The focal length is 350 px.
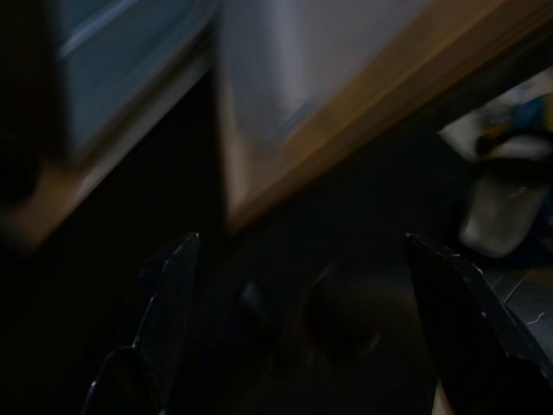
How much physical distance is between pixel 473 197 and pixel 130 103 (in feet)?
2.794

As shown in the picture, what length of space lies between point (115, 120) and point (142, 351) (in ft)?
2.121

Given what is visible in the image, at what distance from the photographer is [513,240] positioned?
876mm

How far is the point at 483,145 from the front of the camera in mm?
905

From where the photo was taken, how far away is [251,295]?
2.403ft

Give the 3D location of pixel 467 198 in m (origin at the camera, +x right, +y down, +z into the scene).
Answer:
(0.531, -0.023, 0.989)

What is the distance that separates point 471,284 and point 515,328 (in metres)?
0.012

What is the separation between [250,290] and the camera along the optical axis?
2.432 feet

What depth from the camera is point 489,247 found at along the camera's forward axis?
0.895m

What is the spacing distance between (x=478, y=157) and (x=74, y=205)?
3.082 feet

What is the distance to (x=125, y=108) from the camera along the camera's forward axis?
62.6cm

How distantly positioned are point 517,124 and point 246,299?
777 millimetres

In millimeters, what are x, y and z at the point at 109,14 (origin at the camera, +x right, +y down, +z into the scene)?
(-199, -225, 409)

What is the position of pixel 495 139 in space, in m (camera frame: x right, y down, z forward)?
(0.551, -0.171, 0.894)

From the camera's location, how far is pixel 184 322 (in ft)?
0.307

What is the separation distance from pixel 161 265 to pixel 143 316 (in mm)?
14

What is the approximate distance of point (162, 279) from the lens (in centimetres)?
7.8

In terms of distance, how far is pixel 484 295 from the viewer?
0.244 feet

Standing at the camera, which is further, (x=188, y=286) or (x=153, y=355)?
(x=188, y=286)
